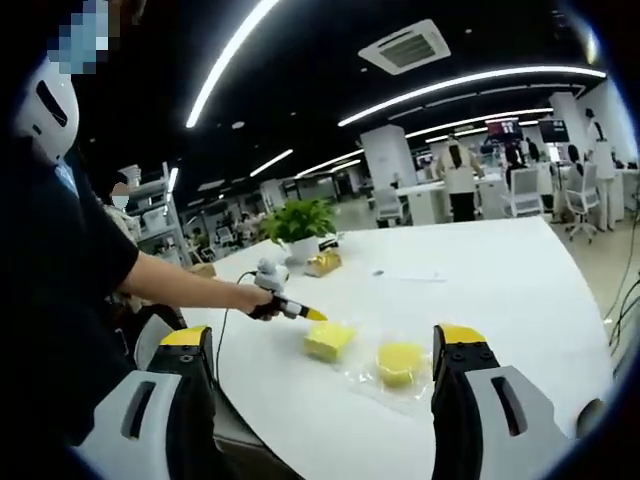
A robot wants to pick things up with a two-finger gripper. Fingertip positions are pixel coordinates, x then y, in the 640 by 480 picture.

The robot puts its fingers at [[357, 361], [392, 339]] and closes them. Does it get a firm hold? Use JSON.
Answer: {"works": false, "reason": "misses"}

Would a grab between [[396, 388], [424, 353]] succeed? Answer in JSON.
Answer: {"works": true}

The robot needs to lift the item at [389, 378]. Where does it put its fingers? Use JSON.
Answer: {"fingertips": [[374, 371], [426, 361]]}

